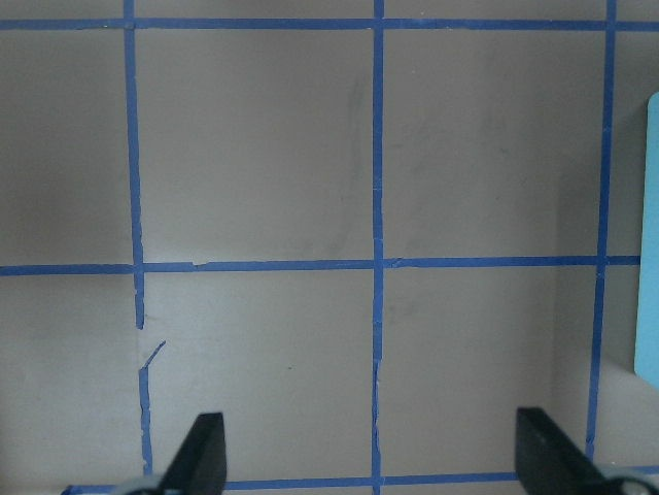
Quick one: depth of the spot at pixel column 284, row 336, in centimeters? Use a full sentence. From where the picture was taken, the spot at pixel column 284, row 336 is about 50.4 centimetres away.
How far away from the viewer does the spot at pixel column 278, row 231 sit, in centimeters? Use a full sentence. The spot at pixel column 278, row 231 appears at a camera distance of 49.2 centimetres.
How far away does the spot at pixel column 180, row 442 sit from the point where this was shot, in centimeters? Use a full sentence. The depth of the spot at pixel column 180, row 442 is 51.3 centimetres.
